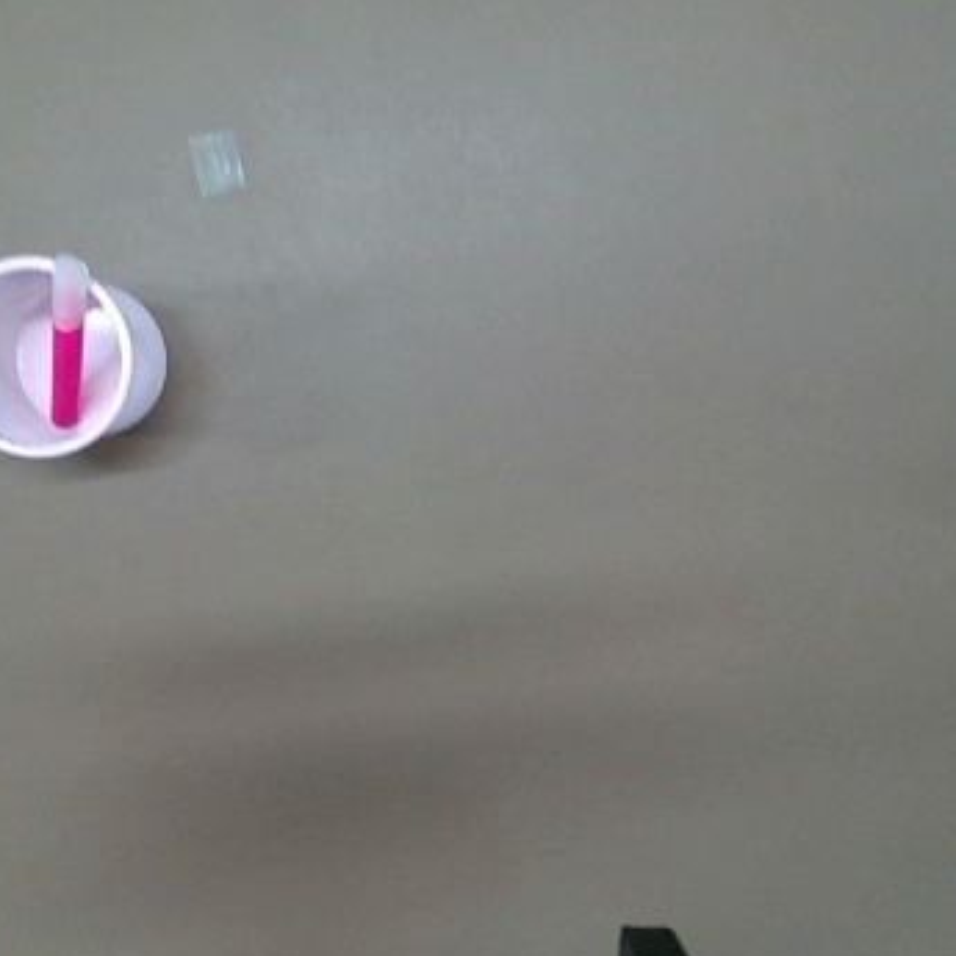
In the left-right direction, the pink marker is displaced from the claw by 125 millimeters to the left.
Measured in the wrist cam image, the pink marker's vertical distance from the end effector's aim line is 152 millimeters up.
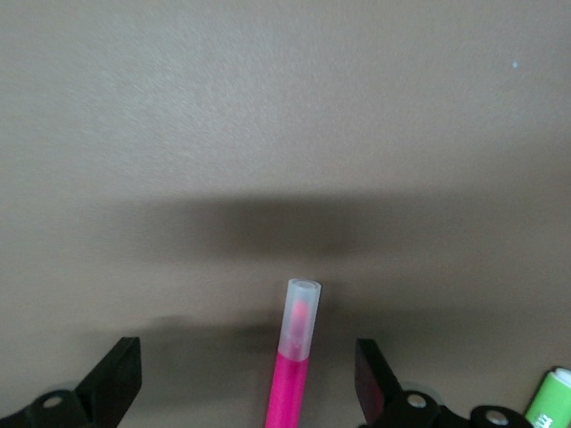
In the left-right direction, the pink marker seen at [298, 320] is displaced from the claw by 22 millimeters to the right.
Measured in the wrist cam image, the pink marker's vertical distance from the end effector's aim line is 11 millimeters up.
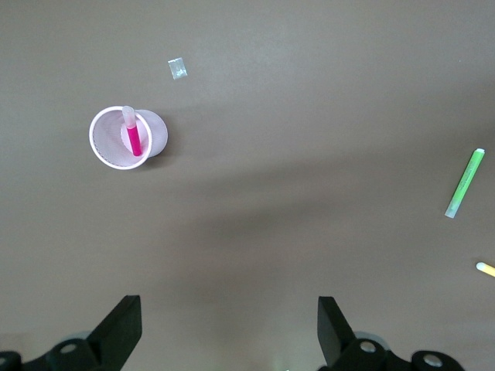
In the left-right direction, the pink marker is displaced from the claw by 155 millimeters to the left.
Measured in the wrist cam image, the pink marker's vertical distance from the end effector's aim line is 145 millimeters up.
